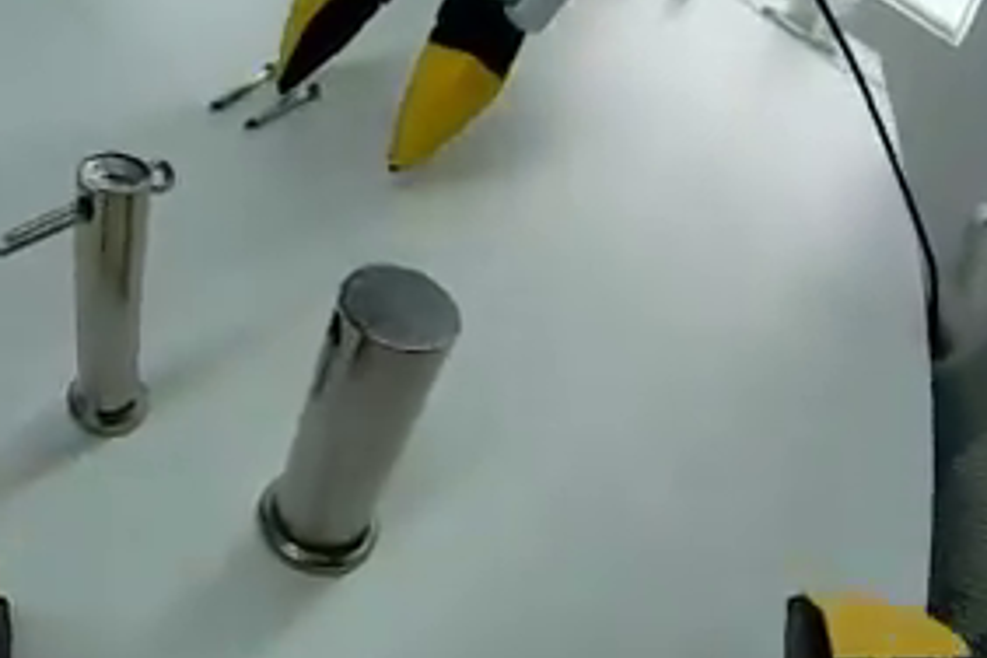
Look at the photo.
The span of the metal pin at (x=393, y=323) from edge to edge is 2 centimeters.
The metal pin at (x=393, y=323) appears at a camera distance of 11 centimeters.
